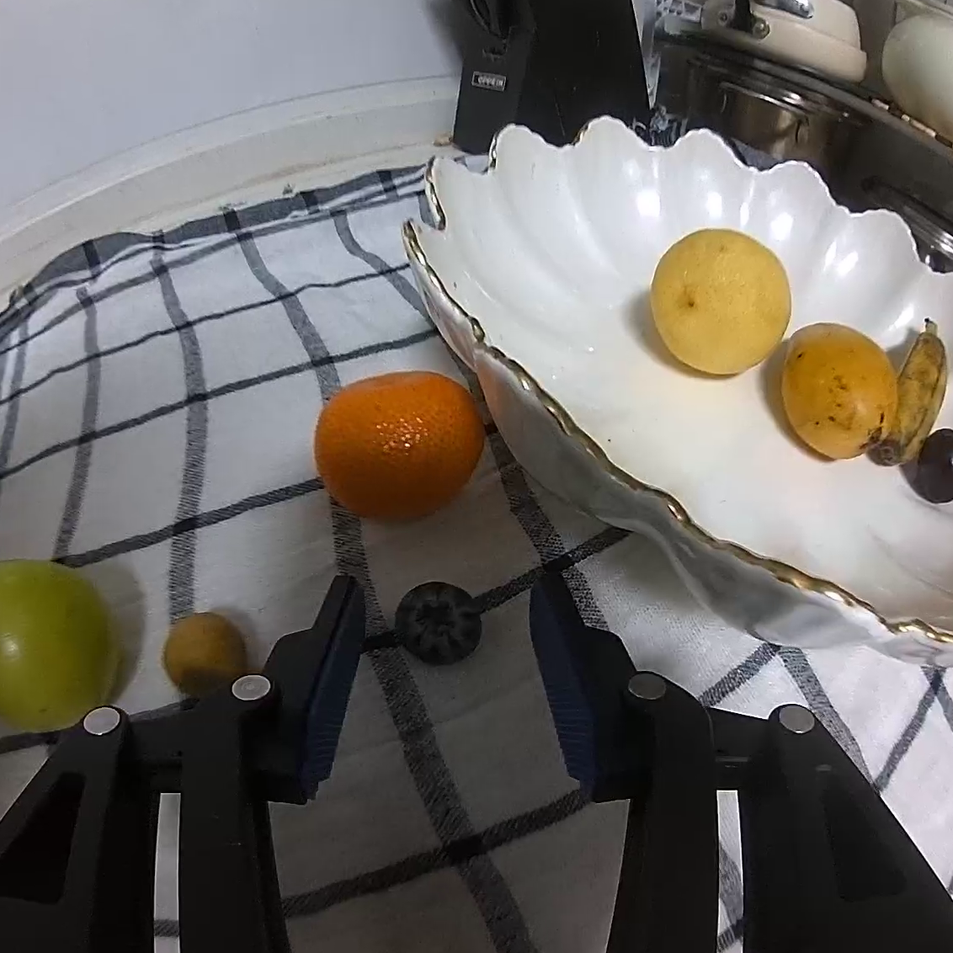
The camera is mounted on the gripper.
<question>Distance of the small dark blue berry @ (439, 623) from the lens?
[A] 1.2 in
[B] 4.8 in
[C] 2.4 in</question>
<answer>B</answer>
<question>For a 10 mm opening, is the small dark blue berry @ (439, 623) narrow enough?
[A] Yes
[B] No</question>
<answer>B</answer>
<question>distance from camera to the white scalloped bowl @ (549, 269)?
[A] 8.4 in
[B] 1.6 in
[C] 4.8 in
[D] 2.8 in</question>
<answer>A</answer>
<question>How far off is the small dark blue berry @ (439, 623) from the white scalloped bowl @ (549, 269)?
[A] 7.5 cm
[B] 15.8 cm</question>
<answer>B</answer>
